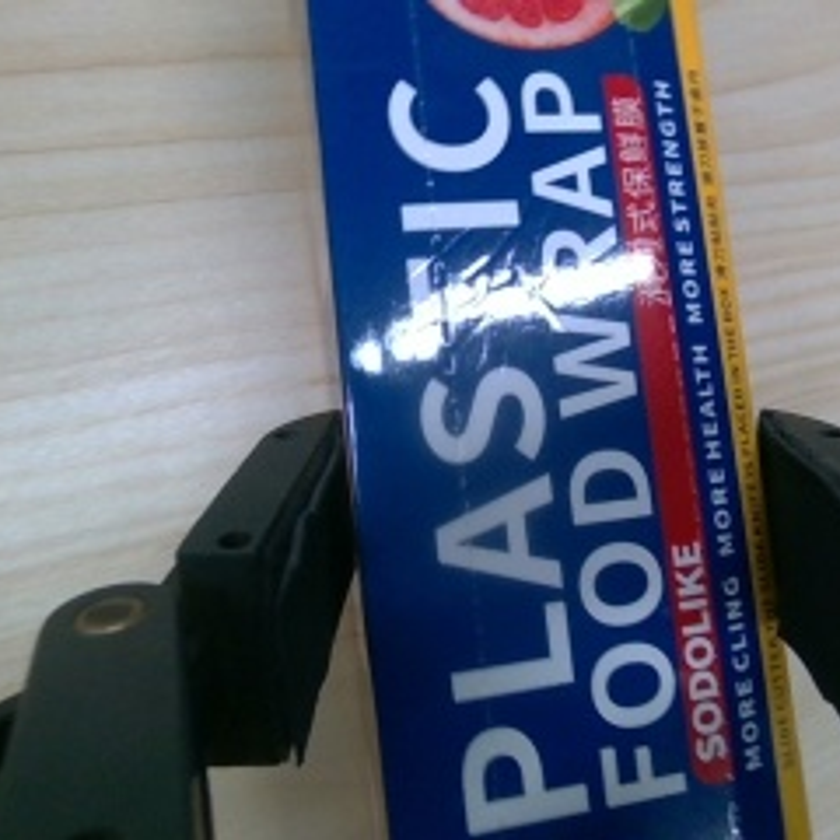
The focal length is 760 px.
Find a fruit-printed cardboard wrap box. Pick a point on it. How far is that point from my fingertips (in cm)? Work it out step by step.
Where the fingertips would meet: pixel (544, 471), depth: about 11.4 cm
Fruit-printed cardboard wrap box: pixel (579, 677), depth: about 7.8 cm
Forward = object depth - fingertip depth = 7.8 - 11.4 = -3.6 cm
Right of the fingertips: about 0.1 cm
Down from the fingertips: about 1.9 cm
Straight-line distance = sqrt(forward^2 + right^2 + down^2) = sqrt((-3.6)^2 + 0.1^2 + 1.9^2) = 4.1 cm
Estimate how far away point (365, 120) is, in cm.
8.2
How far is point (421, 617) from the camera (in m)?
0.077
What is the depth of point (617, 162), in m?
0.087
